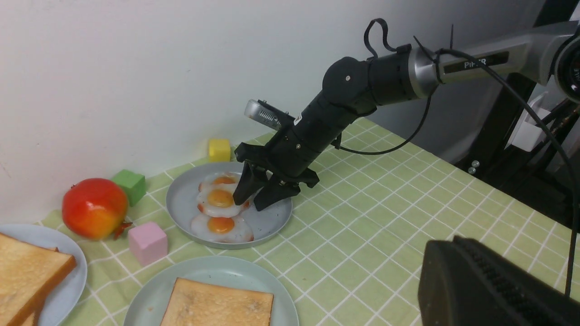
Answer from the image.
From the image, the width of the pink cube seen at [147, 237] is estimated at 5cm.
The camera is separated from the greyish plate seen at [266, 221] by 61cm.
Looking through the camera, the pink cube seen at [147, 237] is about 50cm away.
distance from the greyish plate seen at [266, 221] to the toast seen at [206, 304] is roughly 18cm
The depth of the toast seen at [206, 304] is 46cm.
